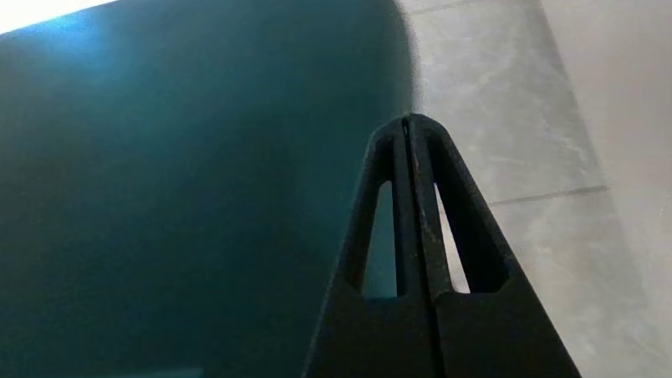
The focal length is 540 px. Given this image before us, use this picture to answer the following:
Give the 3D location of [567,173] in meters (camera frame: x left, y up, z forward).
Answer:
(-0.384, 0.026, 0.882)

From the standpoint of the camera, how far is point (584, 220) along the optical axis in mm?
821

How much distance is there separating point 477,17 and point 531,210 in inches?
21.50

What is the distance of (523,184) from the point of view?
0.90 m

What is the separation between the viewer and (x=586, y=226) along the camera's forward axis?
2.672 ft

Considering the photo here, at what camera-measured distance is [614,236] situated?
2.589ft

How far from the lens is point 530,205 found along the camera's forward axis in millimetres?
869

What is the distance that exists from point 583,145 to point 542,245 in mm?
213

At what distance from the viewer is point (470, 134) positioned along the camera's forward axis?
1002mm

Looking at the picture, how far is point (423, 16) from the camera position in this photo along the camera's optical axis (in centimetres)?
126.8

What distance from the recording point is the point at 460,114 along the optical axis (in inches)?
40.96

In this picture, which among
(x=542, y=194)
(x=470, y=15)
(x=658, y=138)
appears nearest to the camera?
(x=658, y=138)

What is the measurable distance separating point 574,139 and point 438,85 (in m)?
0.31

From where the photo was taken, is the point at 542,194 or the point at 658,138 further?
the point at 542,194

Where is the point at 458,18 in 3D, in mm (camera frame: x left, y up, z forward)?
(-284, 395, 1223)

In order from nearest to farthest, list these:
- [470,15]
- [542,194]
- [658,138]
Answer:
1. [658,138]
2. [542,194]
3. [470,15]

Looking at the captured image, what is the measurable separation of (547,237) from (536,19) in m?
0.55

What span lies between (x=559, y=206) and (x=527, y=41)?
42.9cm

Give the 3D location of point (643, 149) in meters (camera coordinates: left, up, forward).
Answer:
(-0.324, 0.042, 0.553)

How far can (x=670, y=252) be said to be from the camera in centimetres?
52.0

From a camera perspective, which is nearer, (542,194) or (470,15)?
(542,194)

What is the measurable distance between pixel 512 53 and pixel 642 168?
1.938 ft

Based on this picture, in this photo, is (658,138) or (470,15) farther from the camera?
(470,15)
